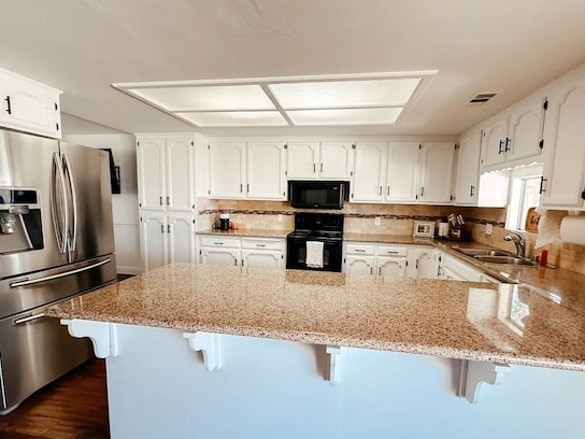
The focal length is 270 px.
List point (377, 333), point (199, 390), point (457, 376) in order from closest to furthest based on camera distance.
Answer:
point (377, 333) < point (457, 376) < point (199, 390)

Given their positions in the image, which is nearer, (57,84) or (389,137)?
(57,84)

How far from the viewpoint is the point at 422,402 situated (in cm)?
107

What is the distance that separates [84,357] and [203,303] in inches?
74.6

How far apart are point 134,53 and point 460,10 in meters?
1.65

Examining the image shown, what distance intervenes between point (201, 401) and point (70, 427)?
3.36 ft

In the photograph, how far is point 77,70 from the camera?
1.89 meters

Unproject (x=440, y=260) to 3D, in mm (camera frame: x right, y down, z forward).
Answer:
(1639, 460, 2920)

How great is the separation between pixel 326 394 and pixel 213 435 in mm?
600

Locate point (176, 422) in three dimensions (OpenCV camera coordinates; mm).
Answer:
(-551, 979, 1317)

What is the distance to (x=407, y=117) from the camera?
2.63 meters

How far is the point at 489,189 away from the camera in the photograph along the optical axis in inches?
103

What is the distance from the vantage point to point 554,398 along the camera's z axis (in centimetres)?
98

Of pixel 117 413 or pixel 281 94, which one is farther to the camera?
pixel 281 94

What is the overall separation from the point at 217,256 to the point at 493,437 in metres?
3.27

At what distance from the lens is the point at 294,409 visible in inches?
46.6

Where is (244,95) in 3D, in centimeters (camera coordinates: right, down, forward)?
(-37, -99, 228)

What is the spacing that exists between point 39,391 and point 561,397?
9.81ft

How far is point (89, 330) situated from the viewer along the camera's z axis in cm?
125

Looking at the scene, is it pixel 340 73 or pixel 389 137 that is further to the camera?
pixel 389 137

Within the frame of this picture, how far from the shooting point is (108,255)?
2.40 meters

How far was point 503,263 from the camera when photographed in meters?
2.13

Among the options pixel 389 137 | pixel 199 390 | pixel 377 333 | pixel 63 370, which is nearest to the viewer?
pixel 377 333
